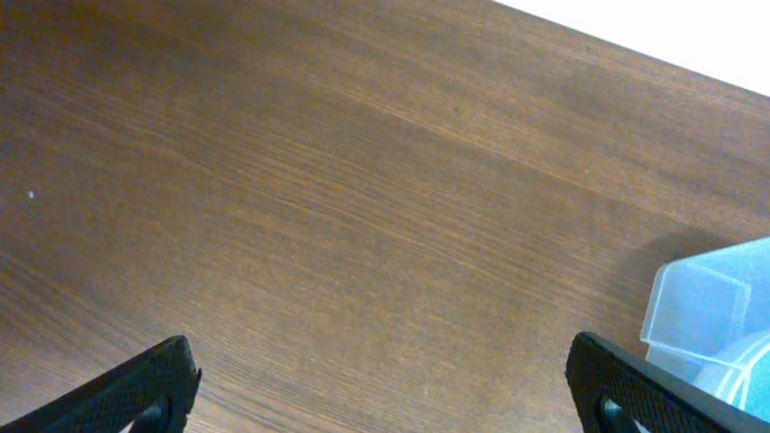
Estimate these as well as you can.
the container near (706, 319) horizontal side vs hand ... right
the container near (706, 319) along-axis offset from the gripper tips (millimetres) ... 169
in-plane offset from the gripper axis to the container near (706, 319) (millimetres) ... 253 right / 135 down
